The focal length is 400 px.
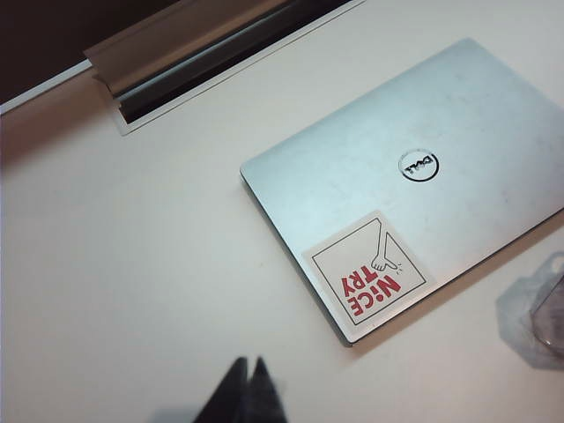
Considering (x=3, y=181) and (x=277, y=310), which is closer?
(x=277, y=310)

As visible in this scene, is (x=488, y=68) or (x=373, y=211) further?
(x=488, y=68)

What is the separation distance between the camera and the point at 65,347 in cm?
40.8

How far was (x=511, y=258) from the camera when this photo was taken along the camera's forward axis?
0.383 meters

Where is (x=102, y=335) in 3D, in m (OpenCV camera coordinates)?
(-0.190, 0.125, 0.409)

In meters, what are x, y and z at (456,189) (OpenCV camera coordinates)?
(0.167, -0.023, 0.402)

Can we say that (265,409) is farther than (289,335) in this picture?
No

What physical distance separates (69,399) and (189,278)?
157 millimetres

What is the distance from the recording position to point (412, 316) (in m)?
0.373

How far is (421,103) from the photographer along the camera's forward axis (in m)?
0.455

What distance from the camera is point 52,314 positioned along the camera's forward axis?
427 millimetres

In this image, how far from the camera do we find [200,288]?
416mm

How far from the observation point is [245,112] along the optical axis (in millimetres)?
515

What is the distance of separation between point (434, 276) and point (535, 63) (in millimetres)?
310

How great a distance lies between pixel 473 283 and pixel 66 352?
0.406 m

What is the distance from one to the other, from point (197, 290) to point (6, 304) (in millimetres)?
218

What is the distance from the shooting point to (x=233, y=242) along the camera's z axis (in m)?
0.434

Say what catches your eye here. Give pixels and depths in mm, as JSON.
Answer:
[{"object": "laptop", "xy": [414, 176], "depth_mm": 415}, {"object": "cup", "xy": [539, 315], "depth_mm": 357}]
